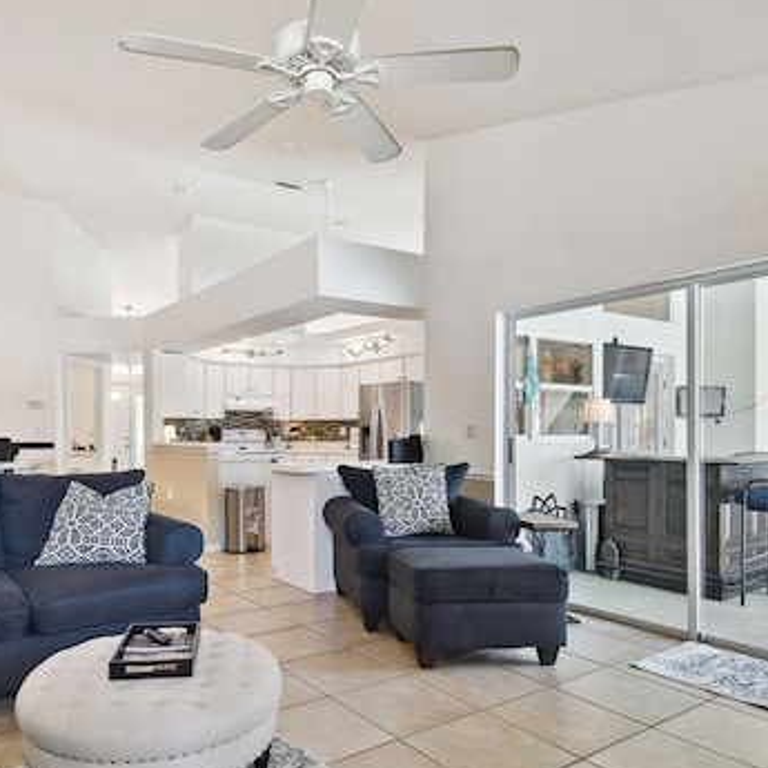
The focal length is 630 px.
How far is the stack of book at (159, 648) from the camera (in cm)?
196.1
